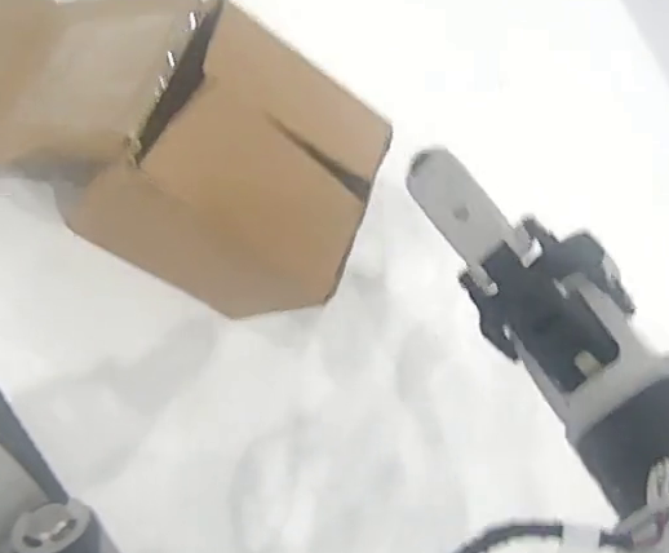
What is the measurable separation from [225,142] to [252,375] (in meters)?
0.13

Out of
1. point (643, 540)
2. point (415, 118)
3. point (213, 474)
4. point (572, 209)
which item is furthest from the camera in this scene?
point (572, 209)

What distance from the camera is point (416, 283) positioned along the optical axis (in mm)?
369

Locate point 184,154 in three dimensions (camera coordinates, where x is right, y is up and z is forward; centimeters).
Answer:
(-4.7, 3.8, 20.6)

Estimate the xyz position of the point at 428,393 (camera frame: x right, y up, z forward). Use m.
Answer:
(0.056, -0.069, 0.361)

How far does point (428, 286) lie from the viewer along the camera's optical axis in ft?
1.22

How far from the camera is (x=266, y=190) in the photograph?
0.22 m

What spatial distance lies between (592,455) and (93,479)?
19.8 cm

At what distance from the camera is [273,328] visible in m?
0.31

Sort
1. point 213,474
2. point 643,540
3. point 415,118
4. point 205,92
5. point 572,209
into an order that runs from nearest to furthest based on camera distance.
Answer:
point 643,540 → point 205,92 → point 213,474 → point 415,118 → point 572,209

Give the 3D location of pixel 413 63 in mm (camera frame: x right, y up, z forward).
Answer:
(49, 128, 391)

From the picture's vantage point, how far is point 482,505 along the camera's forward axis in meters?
0.37

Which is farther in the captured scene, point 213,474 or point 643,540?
point 213,474

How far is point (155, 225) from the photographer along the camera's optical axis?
8.92 inches

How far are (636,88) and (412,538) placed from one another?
0.42 m

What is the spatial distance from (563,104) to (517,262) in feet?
1.01

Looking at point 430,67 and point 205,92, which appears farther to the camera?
point 430,67

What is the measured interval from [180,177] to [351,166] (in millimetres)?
63

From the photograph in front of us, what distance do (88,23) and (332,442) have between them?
0.21m

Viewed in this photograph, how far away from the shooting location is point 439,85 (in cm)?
39.9

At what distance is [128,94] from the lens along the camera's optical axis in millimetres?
208

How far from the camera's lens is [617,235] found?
0.49m
